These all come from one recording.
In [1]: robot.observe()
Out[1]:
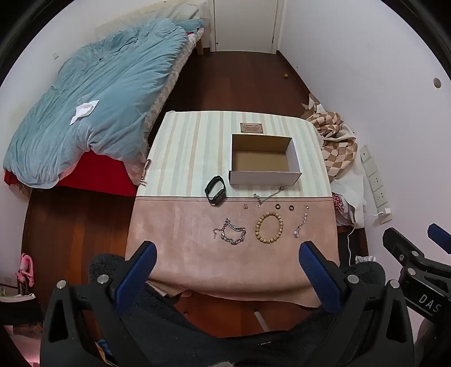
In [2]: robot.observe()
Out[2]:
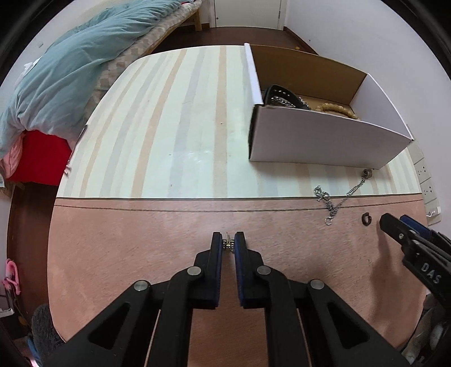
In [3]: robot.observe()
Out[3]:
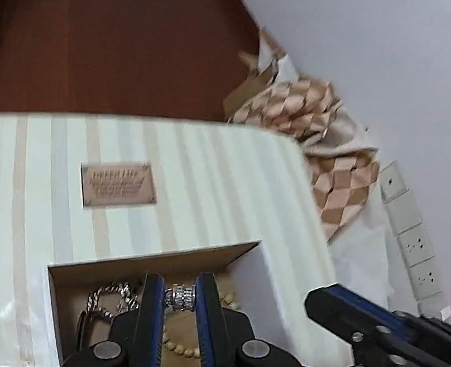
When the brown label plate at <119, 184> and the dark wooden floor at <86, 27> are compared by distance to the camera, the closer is the brown label plate.
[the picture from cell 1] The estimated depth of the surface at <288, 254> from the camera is 39.0 cm.
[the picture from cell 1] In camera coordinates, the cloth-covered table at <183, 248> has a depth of 39.6 cm.
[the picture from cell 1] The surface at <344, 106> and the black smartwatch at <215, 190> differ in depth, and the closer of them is the black smartwatch at <215, 190>.
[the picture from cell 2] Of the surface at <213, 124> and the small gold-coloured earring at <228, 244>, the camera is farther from the surface at <213, 124>.
